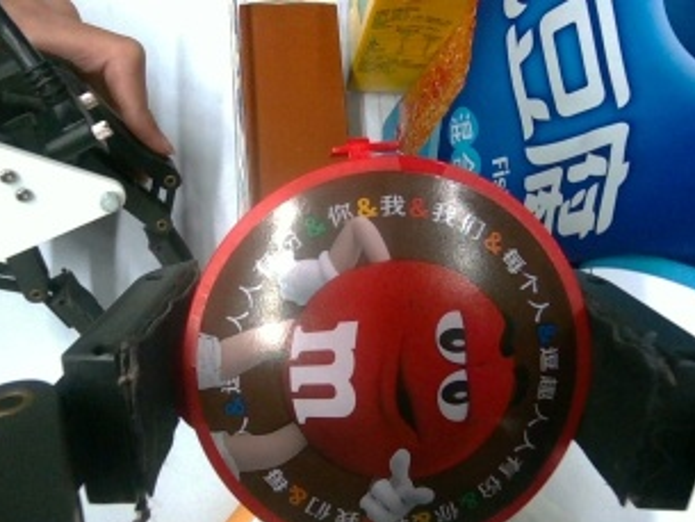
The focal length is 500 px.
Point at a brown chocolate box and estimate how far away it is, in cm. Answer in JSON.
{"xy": [295, 92], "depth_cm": 23.4}
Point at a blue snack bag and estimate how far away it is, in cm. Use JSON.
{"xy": [632, 126], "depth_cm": 13.3}
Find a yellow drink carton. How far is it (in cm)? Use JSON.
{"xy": [397, 39], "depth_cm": 24.4}
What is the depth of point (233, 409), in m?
0.080
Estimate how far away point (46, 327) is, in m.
0.271
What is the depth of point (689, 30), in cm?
12.2
